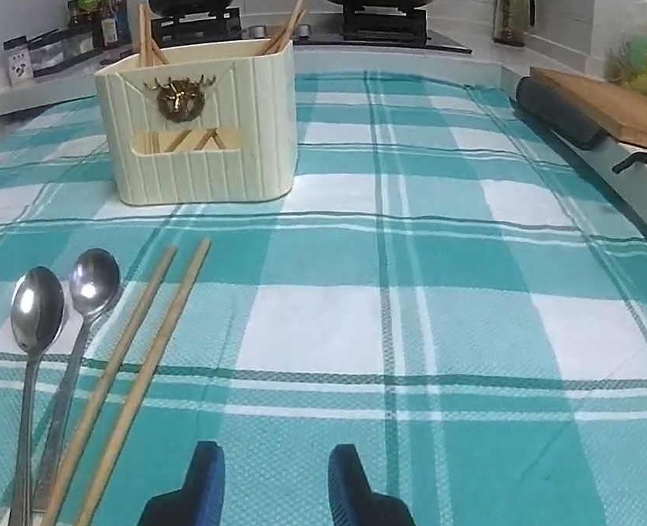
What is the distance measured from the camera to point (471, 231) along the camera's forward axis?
363 mm

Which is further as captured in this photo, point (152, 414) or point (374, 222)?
point (374, 222)

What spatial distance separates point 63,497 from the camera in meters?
0.165

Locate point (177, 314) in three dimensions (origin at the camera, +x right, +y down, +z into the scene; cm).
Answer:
(-8.7, 3.0, 27.3)

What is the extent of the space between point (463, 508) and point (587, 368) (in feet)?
0.399

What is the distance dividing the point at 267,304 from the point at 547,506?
0.192m

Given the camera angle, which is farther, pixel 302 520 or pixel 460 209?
pixel 460 209

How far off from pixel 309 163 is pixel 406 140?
13.6 centimetres

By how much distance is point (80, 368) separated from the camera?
23.4cm

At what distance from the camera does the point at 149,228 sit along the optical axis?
1.183ft

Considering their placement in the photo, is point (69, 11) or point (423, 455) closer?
point (423, 455)

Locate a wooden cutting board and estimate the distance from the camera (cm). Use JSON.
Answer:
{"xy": [635, 108], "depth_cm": 49.0}

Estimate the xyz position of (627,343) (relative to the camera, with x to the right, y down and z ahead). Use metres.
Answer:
(0.195, 0.043, 0.255)

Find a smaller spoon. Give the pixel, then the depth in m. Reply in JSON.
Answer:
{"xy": [93, 273], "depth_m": 0.277}

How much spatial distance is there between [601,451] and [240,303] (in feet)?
0.720

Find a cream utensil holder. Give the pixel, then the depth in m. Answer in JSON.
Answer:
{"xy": [203, 143], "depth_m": 0.375}

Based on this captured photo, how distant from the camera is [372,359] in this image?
247 millimetres

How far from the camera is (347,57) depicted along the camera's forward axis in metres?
0.780

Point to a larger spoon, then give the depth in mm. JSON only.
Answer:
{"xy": [38, 304], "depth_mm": 252}

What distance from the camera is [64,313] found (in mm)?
273

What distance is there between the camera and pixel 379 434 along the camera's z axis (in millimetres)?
205
